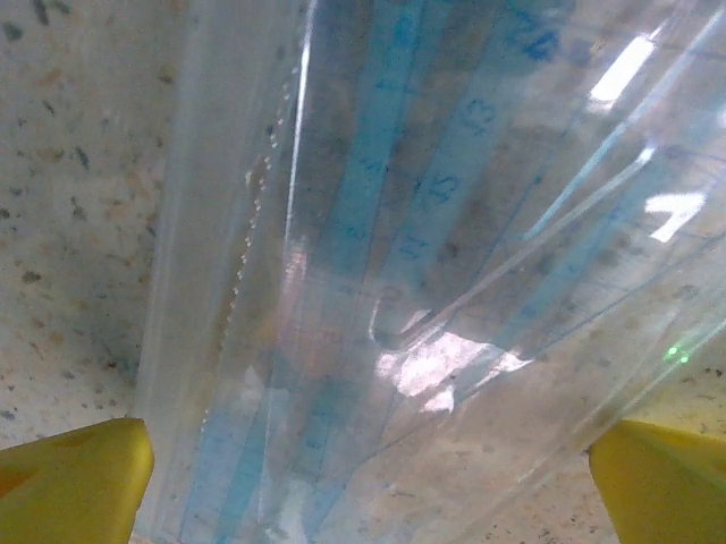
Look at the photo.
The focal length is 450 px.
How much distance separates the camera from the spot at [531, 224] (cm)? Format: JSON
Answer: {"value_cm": 6.5}
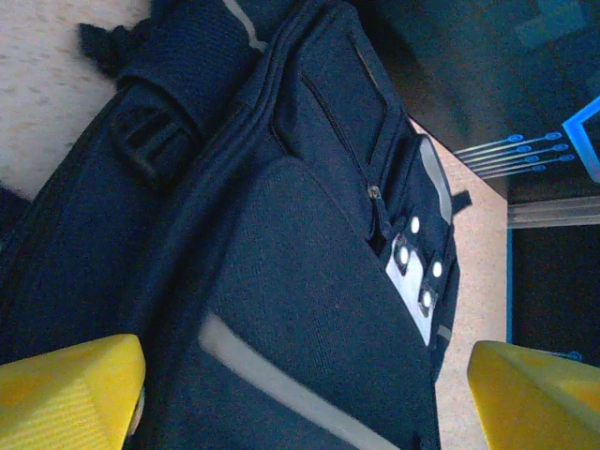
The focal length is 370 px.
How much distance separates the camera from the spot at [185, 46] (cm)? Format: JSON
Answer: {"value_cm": 18.4}
